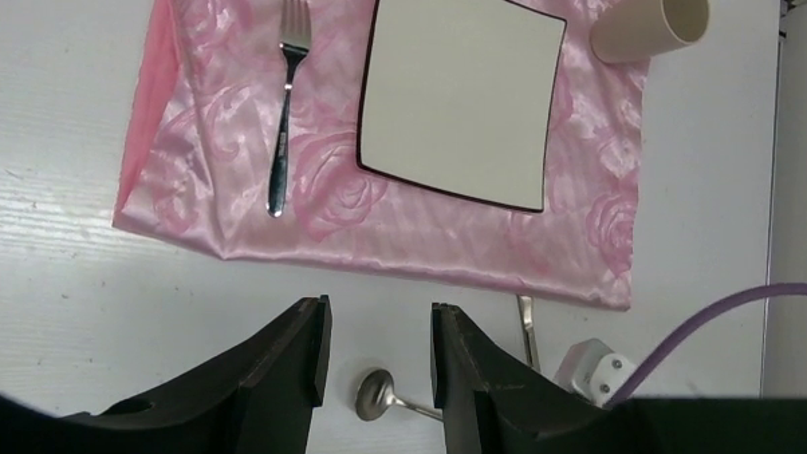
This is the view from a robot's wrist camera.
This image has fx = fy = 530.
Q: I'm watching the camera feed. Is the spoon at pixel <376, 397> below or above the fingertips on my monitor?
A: The spoon at pixel <376, 397> appears below the fingertips in the photo.
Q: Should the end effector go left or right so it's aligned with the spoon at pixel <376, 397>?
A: Left.
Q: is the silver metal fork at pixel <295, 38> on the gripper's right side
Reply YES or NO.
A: NO.
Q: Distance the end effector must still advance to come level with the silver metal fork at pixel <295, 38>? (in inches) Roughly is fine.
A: 14 inches.
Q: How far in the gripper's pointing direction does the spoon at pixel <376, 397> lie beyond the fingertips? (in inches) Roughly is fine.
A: Around 5 inches to go.
